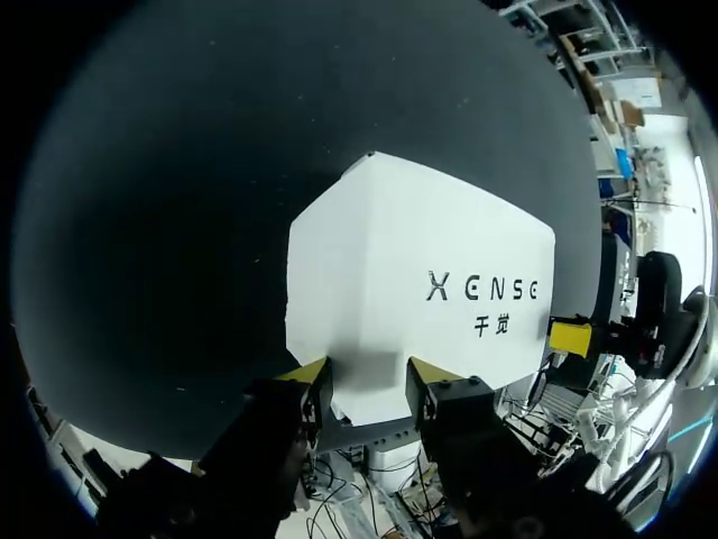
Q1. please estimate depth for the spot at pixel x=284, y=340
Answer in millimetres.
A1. The spot at pixel x=284, y=340 sits about 137mm away.

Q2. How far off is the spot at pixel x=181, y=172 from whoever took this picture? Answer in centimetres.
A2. Estimated at 9.8cm.

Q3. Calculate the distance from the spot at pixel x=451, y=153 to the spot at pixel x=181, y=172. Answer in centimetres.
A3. That's roughly 19.8cm.

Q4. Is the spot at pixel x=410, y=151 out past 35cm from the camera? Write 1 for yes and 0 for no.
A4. 0

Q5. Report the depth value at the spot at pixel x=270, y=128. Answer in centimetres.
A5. It's 11.6cm away.

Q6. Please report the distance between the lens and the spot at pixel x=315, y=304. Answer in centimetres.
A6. Somewhere near 11.9cm.

